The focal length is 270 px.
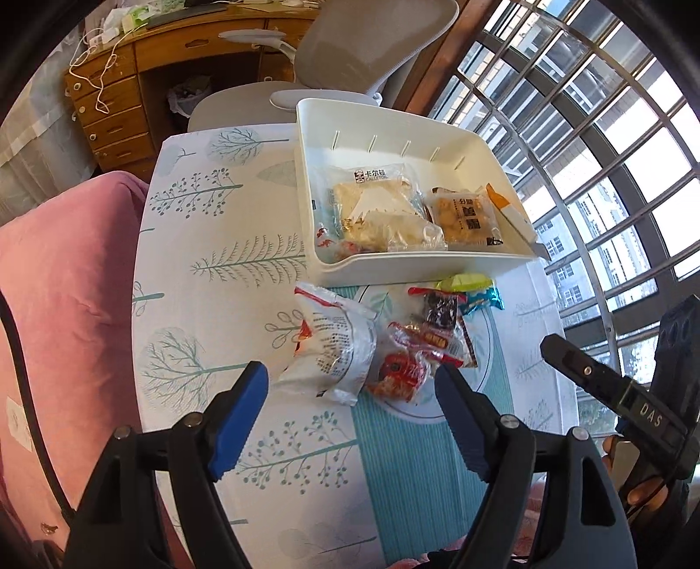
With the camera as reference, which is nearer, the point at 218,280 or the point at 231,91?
the point at 218,280

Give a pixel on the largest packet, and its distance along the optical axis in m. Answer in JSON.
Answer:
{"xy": [333, 346], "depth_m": 0.216}

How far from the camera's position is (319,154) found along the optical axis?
35.6 cm

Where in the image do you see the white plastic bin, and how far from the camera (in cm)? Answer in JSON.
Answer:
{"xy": [420, 263], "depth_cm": 25.4}

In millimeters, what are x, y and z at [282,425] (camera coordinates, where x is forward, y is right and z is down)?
(234, -63, 124)

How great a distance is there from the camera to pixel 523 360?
33.8 cm

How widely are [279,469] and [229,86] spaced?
1.54 m

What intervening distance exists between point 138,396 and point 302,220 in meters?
0.27

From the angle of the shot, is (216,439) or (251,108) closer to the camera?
(216,439)

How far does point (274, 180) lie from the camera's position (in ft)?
1.07

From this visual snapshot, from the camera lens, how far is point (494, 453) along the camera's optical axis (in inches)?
2.46

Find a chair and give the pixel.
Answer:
(372, 48)

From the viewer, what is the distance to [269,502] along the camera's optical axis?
0.658 feet

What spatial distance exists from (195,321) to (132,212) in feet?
1.52

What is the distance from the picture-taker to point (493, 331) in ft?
1.11

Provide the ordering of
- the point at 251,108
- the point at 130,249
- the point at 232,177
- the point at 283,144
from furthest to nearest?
the point at 251,108
the point at 130,249
the point at 283,144
the point at 232,177

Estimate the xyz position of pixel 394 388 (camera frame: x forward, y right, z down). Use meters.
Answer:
(0.250, 0.044, 0.090)

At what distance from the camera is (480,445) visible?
2.66 inches

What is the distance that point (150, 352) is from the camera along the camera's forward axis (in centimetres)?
21.8

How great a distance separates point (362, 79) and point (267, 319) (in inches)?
24.67
